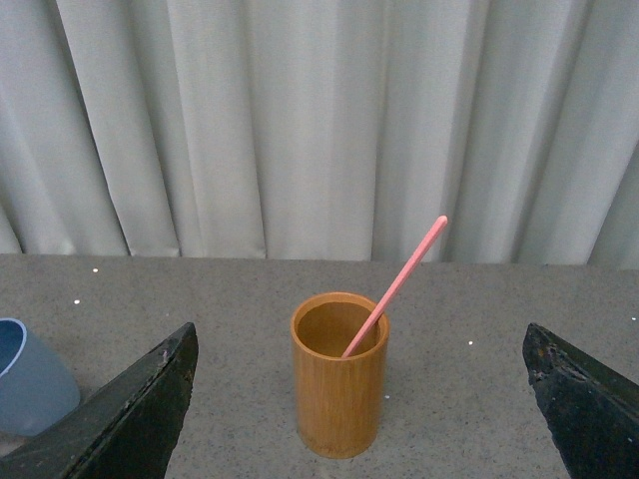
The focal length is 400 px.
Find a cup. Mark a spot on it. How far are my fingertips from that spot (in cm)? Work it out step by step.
Where the fingertips would meet: at (351, 333), depth ~ 10.0 cm
Cup: at (337, 391), depth ~ 31.2 cm
Ahead = object depth - fingertip depth = 31.2 - 10.0 = 21.2 cm
Right of the fingertips ~ 0.6 cm
Down from the fingertips ~ 9.3 cm
Total distance = sqrt(ahead**2 + right**2 + down**2) = sqrt(21.2**2 + 0.6**2 + 9.3**2) = 23.2 cm
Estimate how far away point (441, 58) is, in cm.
49.6
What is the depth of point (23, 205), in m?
0.631
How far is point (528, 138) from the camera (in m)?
0.543
